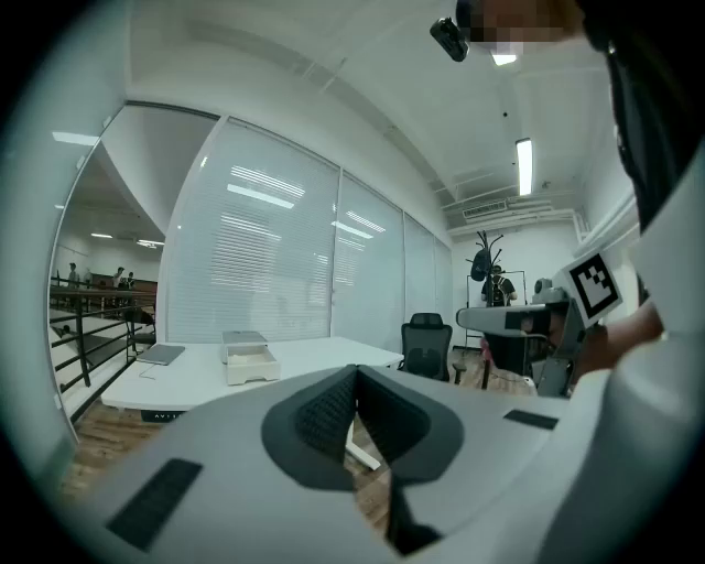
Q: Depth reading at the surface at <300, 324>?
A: It's roughly 1.10 metres from the lens.
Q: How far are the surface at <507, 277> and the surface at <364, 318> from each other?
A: Close to 3.43 metres.
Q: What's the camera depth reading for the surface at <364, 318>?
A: Close to 1.51 metres.
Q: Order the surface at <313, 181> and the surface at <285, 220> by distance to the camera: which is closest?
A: It's the surface at <285, 220>.
